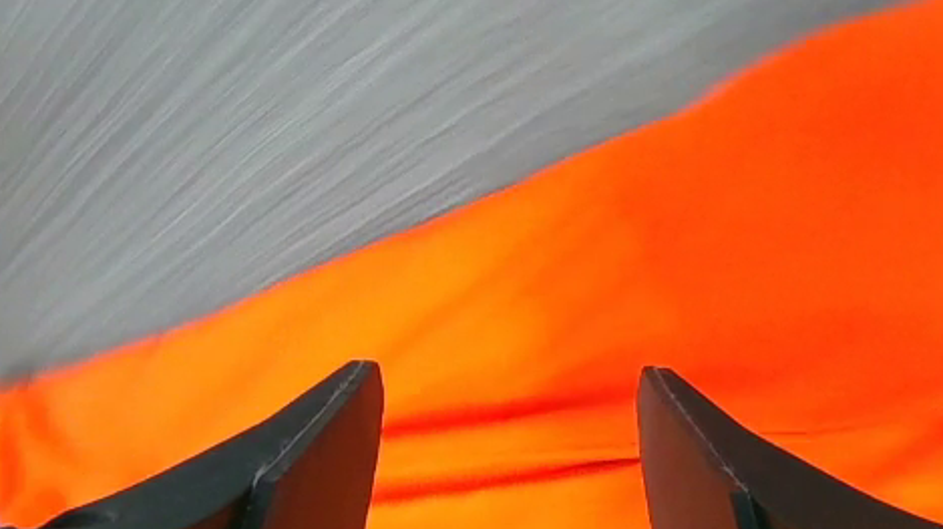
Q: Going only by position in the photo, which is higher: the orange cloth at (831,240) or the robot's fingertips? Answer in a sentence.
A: In the photo, the orange cloth at (831,240) appears higher than the robot's fingertips.
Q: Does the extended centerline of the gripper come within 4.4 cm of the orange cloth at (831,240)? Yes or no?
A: no
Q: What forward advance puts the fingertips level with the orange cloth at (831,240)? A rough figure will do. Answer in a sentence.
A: The remaining forward travel before the fingers are even with the orange cloth at (831,240) is 0.06 m.
